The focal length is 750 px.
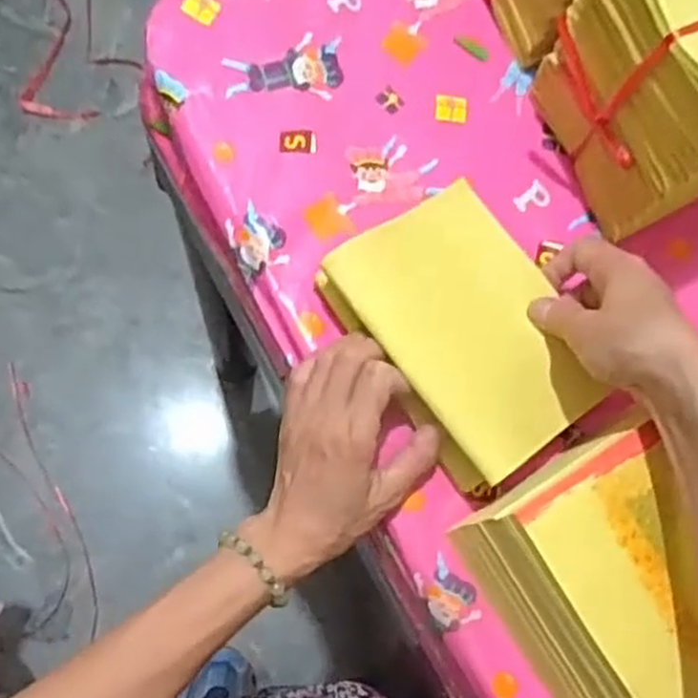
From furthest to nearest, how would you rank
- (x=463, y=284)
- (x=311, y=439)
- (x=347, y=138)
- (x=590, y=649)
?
(x=347, y=138), (x=463, y=284), (x=311, y=439), (x=590, y=649)

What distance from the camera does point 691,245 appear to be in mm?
534

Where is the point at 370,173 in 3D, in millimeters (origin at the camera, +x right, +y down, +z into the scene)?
(13, -106, 513)

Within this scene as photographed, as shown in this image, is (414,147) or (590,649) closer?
(590,649)

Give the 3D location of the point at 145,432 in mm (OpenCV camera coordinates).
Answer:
(-328, 142, 1199)

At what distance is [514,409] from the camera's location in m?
0.435

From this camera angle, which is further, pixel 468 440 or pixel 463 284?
pixel 463 284

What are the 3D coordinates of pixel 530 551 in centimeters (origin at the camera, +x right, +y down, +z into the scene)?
(9.3, 10.6, 37.4)

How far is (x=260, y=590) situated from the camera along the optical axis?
1.315 ft

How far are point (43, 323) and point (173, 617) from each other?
3.056 feet

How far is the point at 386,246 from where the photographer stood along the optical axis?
1.511 ft

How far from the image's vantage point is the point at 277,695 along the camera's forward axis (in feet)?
1.836

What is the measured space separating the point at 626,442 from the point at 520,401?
6.7 cm

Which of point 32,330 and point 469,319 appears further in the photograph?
point 32,330

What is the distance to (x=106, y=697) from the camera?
352mm

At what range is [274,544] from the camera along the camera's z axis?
0.417m

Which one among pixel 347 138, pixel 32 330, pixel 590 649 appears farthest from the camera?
pixel 32 330

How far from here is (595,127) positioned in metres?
0.490

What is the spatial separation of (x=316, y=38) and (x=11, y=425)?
858mm

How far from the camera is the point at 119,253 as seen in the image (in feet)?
4.153

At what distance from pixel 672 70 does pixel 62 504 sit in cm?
101.5

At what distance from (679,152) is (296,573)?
1.026ft

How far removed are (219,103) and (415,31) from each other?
143 mm
